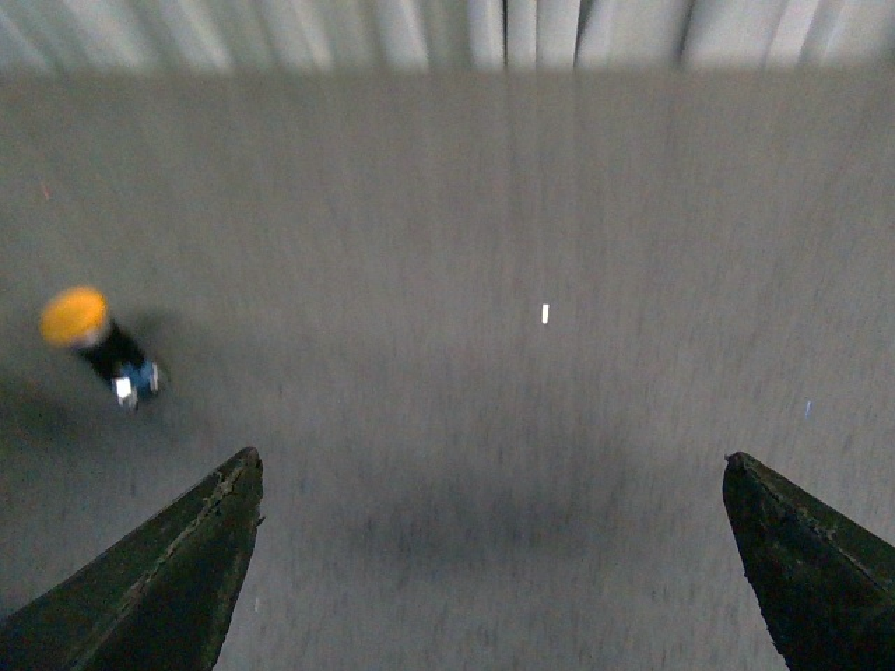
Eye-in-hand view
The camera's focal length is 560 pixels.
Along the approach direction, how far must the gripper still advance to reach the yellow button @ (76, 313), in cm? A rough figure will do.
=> Close to 21 centimeters.
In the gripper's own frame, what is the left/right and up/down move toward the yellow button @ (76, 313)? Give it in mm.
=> Move 224 millimeters to the left and 76 millimeters down.
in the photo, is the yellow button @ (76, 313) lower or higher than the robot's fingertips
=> The yellow button @ (76, 313) is higher in the photo.
